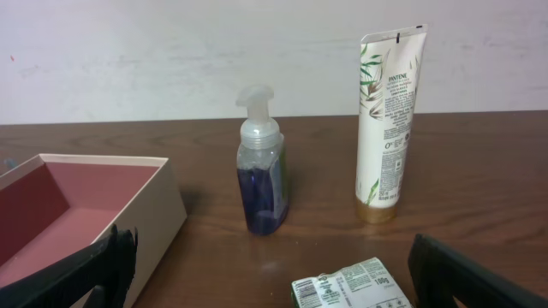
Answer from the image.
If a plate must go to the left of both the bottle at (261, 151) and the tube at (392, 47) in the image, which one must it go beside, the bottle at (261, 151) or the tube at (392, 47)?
The bottle.
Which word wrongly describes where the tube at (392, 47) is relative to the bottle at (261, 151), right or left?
Left.
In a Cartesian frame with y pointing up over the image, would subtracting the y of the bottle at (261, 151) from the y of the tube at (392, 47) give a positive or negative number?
Positive.
